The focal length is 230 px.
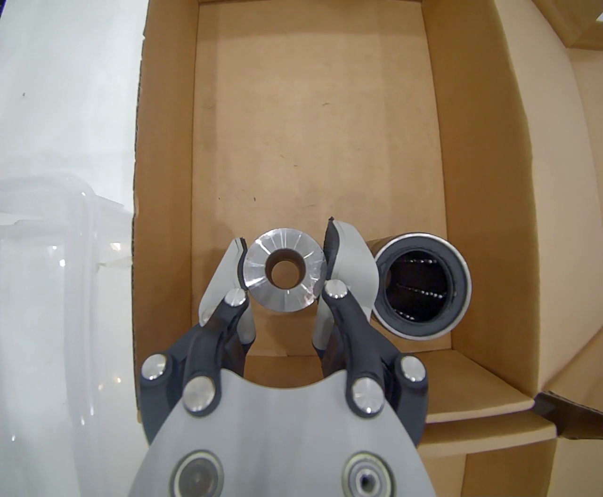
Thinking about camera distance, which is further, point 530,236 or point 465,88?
point 465,88

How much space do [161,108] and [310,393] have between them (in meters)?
0.171

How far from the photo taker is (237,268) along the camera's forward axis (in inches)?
4.19

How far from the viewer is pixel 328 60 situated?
0.600ft

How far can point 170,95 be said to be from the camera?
0.148 metres

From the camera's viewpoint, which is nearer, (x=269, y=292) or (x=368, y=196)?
(x=269, y=292)

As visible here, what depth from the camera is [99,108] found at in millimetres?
188

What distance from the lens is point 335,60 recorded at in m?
0.183

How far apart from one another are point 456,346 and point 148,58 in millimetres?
285

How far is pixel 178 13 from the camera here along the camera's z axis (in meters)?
0.154

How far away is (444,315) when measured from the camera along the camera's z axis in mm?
104

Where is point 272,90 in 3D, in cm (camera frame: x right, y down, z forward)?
(-1.8, -12.4, 18.2)

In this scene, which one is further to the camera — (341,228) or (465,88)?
(465,88)

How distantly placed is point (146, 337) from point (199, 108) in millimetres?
173

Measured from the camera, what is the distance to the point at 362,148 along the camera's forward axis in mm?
179

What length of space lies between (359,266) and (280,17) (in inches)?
8.93

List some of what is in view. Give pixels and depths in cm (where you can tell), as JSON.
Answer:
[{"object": "linear bearing", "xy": [422, 289]}, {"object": "open cardboard box", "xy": [310, 132], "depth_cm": 18.0}]

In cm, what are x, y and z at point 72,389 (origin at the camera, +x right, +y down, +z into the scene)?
(-19.0, 12.8, 17.6)
